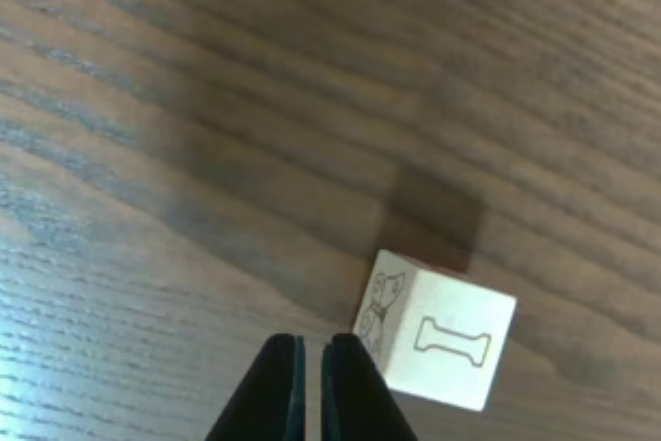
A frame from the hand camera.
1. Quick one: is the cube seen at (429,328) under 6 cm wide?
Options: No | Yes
Yes
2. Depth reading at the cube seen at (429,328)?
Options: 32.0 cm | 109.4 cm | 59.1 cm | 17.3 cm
17.3 cm
